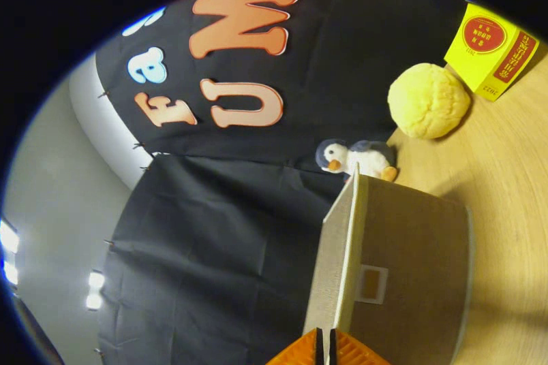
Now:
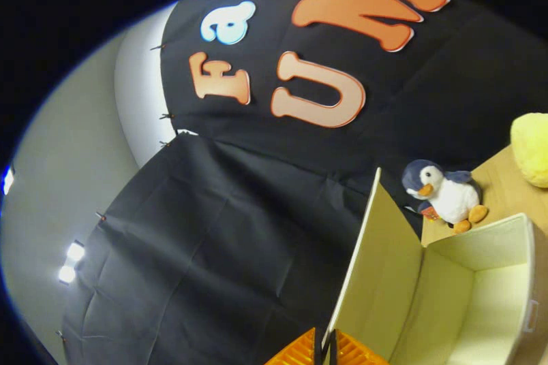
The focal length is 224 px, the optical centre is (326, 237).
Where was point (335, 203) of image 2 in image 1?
[295, 186]
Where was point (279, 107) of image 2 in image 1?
[221, 121]
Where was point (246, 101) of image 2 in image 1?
[194, 122]
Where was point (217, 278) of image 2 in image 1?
[210, 269]
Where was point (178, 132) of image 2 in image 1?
[153, 155]
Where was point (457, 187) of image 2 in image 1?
[363, 156]
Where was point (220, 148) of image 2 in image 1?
[191, 161]
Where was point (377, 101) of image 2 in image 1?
[292, 96]
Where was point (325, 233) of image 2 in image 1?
[290, 213]
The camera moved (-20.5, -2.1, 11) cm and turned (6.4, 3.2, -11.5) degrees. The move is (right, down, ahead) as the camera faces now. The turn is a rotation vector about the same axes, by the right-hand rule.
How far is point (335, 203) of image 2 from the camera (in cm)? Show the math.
In image 1: (295, 186)
Lens distortion: too large to triangulate
Estimated depth ≈ 100.1 cm
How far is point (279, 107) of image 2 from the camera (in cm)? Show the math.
In image 1: (221, 121)
Lens distortion: too large to triangulate
Estimated depth ≈ 69.6 cm
